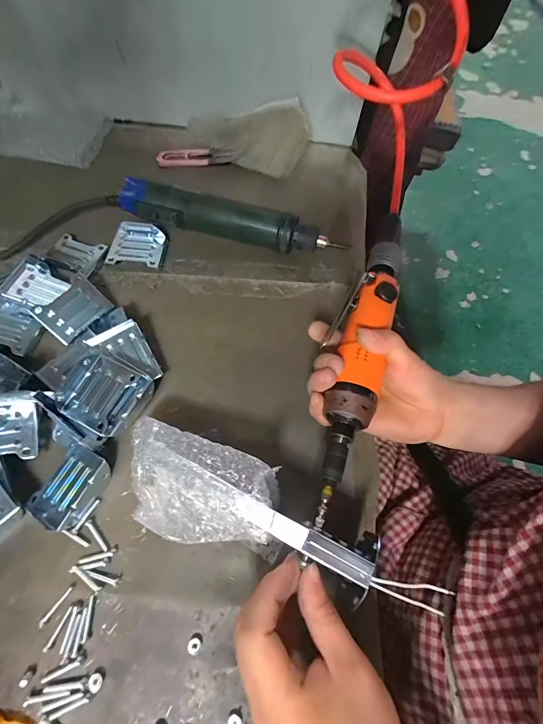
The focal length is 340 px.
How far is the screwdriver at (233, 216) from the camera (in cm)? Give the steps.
Opposite edges: (119, 195), (348, 248)
True size parallel to the image plane ≈ 26.3 cm
Size in pixels = √((348 − 119)² + (248 − 195)²) = 235 px
Distance = focal length × true size ÷ size in pixels = 340 × 26.3 ÷ 235 = 38.1 cm
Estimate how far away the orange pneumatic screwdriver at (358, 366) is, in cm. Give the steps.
Opposite edges: (369, 258), (321, 529)
True size parallel to the image plane ≈ 22.3 cm
Size in pixels = √((369 − 321)² + (529 − 258)²) = 275 px
Distance = focal length × true size ÷ size in pixels = 340 × 22.3 ÷ 275 = 27.6 cm
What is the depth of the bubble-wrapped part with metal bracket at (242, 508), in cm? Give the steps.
Opposite edges: (130, 473), (456, 595)
True size parallel to the image plane ≈ 23.5 cm
Size in pixels = √((456 − 130)² + (595 − 473)²) = 348 px
Distance = focal length × true size ÷ size in pixels = 340 × 23.5 ÷ 348 = 23.0 cm
